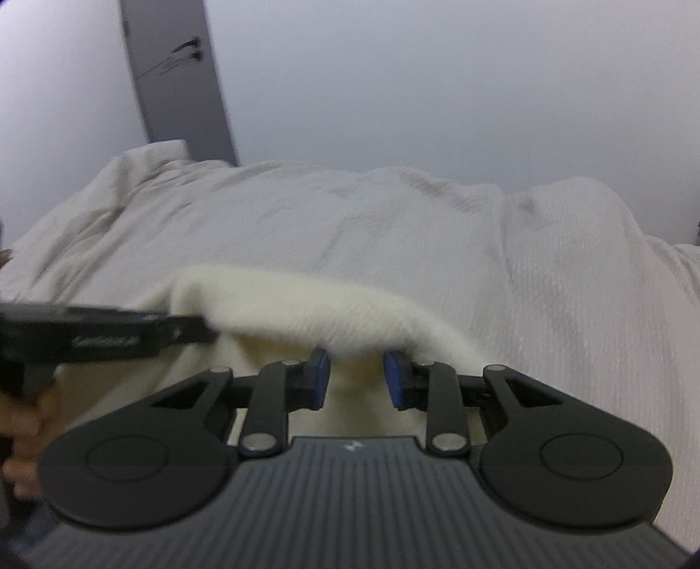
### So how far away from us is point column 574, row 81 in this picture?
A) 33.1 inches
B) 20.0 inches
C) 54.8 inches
B) 20.0 inches

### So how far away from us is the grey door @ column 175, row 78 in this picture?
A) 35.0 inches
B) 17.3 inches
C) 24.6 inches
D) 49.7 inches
D) 49.7 inches

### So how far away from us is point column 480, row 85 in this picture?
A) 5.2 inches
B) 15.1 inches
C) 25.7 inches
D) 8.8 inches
C) 25.7 inches

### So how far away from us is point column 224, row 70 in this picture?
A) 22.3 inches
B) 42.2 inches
B) 42.2 inches

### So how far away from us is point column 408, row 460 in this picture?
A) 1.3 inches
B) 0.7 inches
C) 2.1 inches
C) 2.1 inches

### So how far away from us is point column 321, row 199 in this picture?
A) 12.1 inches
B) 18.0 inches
B) 18.0 inches

